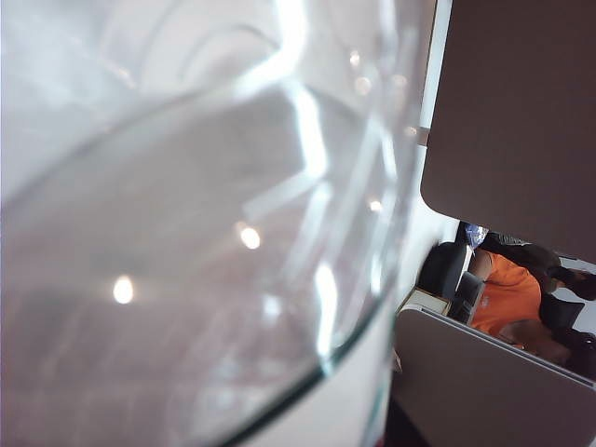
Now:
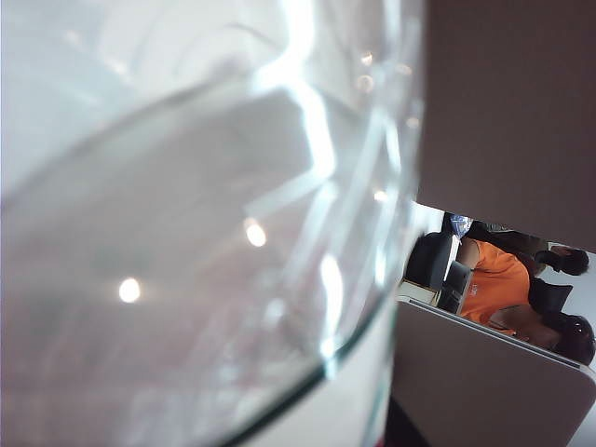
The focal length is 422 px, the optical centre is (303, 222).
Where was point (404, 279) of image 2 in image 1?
[416, 287]
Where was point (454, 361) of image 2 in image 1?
[464, 372]
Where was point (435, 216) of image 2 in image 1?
[450, 225]
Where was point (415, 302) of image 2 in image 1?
[427, 310]
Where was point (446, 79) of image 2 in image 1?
[471, 89]
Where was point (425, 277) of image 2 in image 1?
[438, 286]
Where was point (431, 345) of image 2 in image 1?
[441, 354]
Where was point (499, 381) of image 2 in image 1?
[508, 394]
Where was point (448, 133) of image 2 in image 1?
[470, 143]
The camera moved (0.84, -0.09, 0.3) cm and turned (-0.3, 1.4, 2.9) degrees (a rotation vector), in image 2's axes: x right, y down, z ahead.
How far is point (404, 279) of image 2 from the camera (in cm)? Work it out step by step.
In image 1: (416, 287)
Lens distortion: small
Without the rotation = (416, 287) rotated by (0.3, -1.4, -2.9) degrees = (408, 279)
Parallax in x = 408 - 404 = 4 px, too small to triangulate
Estimated depth ≈ 86.5 cm
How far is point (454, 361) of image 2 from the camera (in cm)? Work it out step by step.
In image 1: (464, 372)
Lens distortion: small
Without the rotation = (464, 372) rotated by (0.3, -1.4, -2.9) degrees = (459, 360)
Parallax in x = 459 - 454 = 5 px, too small to triangulate
Estimated depth ≈ 71.6 cm
